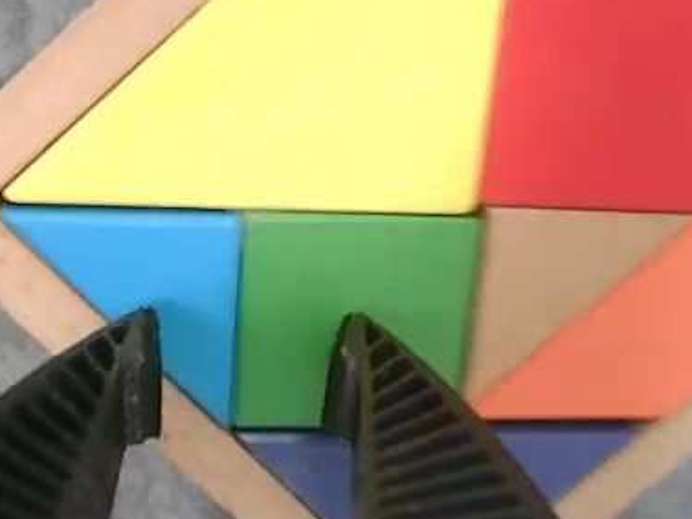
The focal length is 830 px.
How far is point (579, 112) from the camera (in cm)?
12.7
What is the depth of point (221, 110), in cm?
12.3
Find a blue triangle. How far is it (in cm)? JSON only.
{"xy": [164, 259], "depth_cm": 12.8}
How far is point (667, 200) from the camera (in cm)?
13.2
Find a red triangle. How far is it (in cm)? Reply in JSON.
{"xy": [645, 81], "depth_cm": 12.6}
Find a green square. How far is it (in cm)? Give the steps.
Location: (314, 268)
Endpoints: (239, 318), (468, 324)
Size in the image = √((468 - 239)² + (324 - 318)²) = 229 px
Real size ≈ 3.8 cm
Depth = focal length × real size / size in the image = 830 × 3.8 / 229 = 13.8 cm
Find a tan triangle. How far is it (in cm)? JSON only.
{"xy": [551, 263], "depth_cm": 13.3}
